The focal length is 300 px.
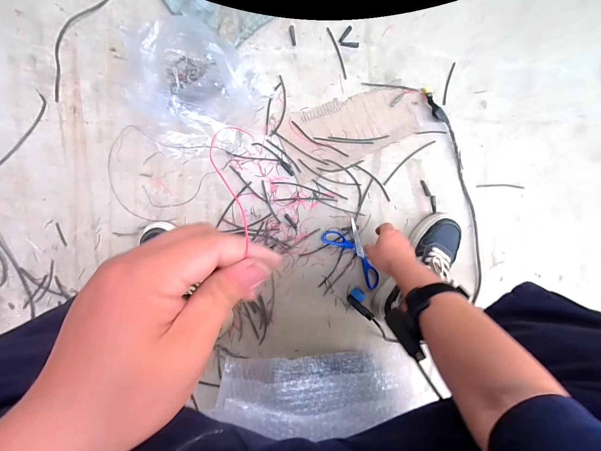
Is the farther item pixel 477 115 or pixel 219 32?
pixel 477 115

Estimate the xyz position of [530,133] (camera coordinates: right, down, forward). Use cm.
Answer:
(53.3, -21.3, 68.5)

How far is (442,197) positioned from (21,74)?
91.8 cm

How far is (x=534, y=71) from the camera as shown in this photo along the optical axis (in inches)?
27.32

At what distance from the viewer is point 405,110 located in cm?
65.7

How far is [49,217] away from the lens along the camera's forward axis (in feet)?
2.04

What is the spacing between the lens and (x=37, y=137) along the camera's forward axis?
610mm

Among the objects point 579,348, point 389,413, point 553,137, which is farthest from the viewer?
point 553,137

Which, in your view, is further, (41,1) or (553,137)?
(553,137)

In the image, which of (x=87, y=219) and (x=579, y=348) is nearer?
(x=579, y=348)

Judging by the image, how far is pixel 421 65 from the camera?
65.8 centimetres

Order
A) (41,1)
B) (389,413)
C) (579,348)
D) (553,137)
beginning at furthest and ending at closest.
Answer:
(553,137)
(41,1)
(389,413)
(579,348)

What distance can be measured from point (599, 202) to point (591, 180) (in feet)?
0.19

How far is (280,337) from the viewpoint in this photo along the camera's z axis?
0.68 metres

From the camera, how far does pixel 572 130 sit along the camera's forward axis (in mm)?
711

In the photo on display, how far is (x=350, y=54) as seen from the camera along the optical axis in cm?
64.2

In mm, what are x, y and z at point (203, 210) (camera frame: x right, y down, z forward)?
(-212, -33, 649)

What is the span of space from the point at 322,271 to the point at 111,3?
2.332 feet

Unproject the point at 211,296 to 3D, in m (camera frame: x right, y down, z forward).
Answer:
(-0.045, 0.036, 0.149)

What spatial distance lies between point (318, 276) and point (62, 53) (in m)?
0.70

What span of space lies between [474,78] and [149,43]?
0.68 metres

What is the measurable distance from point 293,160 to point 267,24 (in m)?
0.29

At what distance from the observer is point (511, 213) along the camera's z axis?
2.271 feet
